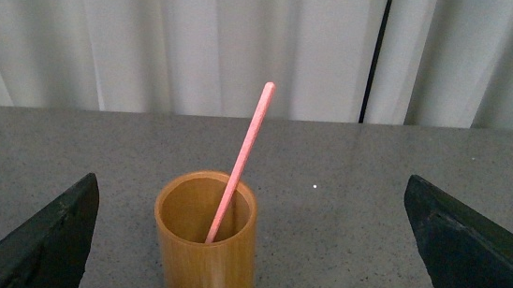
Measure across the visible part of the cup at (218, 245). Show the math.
Real size ≈ 7.2 cm
Opposite edges: (159, 245), (254, 245)
Apparent size = 254 - 159 = 95 px
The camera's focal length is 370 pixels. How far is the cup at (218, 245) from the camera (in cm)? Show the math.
Depth = focal length · real size / apparent size = 370 · 7.2 / 95 = 28.0 cm
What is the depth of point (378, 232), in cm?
42.9
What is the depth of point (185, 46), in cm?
59.3
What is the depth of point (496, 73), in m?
0.581
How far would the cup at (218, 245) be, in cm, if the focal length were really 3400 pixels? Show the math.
Depth = focal length · real size / apparent size = 3400 · 7.2 / 95 = 257.7 cm
